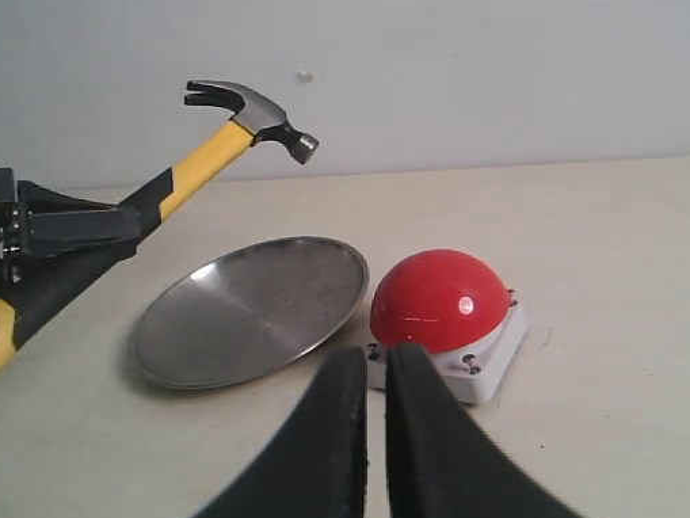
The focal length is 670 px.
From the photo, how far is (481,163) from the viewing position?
732 mm

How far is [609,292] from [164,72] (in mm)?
612

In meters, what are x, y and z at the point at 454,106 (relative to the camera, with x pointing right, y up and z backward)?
(0.118, 0.164, -0.707)

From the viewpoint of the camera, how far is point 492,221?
2.024 feet

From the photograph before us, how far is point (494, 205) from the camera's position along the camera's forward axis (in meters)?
0.646

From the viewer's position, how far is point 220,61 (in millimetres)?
799

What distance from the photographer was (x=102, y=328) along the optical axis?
0.634 meters

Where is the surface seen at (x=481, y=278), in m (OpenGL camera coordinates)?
(0.088, -0.013, -0.428)

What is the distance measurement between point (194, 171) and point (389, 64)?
36.6 centimetres

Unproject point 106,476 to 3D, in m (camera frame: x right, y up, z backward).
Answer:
(-0.155, -0.141, -0.457)

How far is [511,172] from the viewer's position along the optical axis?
699 mm

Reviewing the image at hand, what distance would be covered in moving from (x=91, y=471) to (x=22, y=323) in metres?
0.159

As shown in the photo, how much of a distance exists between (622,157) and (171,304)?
0.460m

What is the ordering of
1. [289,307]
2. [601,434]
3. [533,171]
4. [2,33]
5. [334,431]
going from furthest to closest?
[2,33], [533,171], [289,307], [601,434], [334,431]

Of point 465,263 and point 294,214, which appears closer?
point 465,263

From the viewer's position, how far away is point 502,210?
0.631 m

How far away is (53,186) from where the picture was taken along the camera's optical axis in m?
1.058

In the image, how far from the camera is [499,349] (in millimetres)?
422

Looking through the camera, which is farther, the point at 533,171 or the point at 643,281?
the point at 533,171

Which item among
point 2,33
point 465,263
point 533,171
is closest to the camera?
point 465,263

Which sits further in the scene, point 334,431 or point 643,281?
point 643,281

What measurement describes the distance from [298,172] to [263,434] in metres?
0.458

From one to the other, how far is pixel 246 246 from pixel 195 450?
11.48 inches
